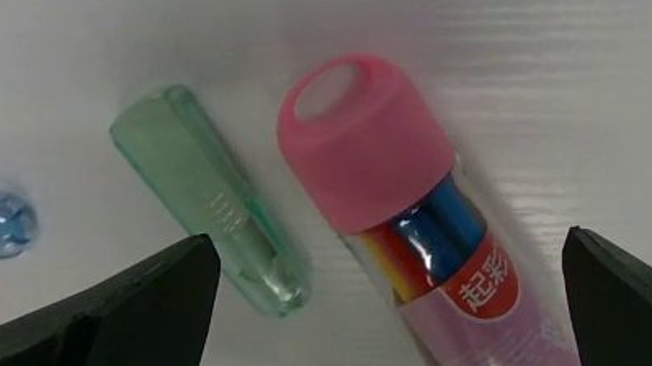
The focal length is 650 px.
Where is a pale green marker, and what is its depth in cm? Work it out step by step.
Location: (164, 133)
Opposite edges: (140, 100), (287, 312)
Apparent size = sqrt((287 - 140)**2 + (312 - 100)**2) = 258 px
Actual size ~ 8.4 cm
Depth = focal length * actual size / apparent size = 650 * 8.4 / 258 = 21.2 cm
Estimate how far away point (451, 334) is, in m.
0.182
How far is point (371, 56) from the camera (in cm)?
19.7
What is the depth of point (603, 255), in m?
0.122
